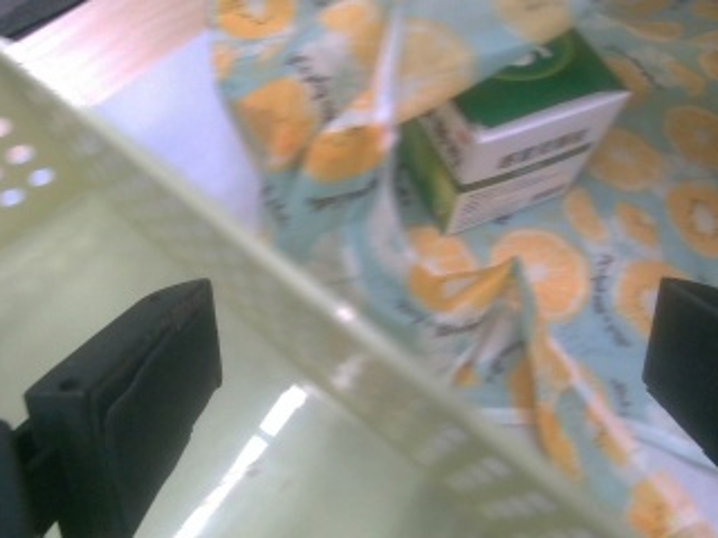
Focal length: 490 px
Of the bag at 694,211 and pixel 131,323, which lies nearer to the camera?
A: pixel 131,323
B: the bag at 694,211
A
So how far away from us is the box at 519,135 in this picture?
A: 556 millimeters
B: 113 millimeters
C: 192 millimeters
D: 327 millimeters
C
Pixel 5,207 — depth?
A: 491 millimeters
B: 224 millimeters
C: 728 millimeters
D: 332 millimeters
B
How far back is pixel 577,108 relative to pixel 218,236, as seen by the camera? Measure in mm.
30 millimeters
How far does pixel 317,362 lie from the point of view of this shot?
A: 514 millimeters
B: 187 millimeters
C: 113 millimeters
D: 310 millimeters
B
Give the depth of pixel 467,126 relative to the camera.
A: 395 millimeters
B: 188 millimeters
B
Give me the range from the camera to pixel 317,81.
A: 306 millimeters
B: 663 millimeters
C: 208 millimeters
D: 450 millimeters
C
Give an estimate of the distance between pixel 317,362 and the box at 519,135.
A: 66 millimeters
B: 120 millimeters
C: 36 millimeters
B
